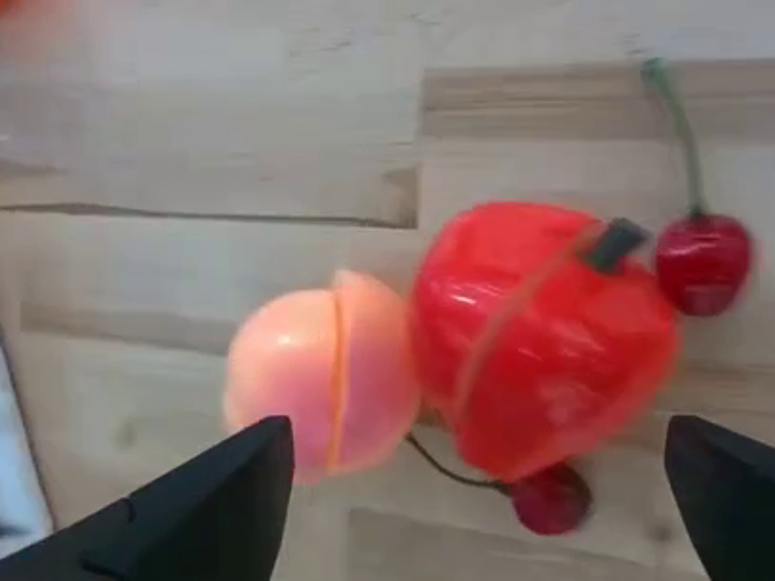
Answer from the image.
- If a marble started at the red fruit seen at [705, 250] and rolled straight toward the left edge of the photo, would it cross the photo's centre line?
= yes
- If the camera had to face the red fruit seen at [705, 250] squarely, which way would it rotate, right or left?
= right
